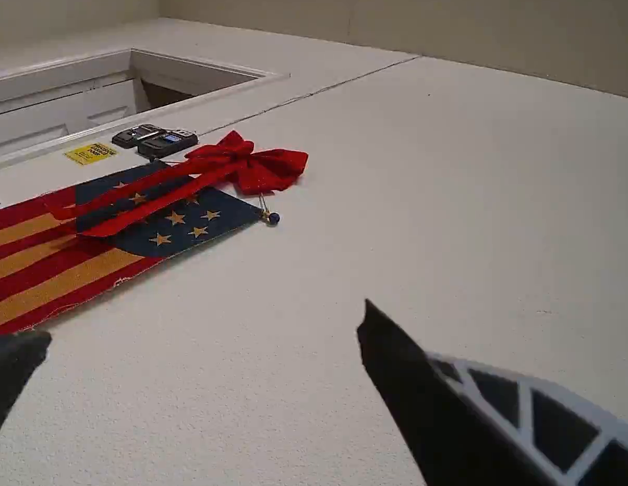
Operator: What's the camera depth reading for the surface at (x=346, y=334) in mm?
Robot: 667 millimeters.
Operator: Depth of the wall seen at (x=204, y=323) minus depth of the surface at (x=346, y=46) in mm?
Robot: -1516 millimeters.
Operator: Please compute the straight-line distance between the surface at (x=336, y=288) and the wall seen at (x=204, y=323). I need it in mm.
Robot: 198 millimeters.
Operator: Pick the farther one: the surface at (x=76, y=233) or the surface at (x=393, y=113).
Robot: The surface at (x=393, y=113).
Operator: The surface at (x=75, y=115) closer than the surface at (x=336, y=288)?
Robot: No.
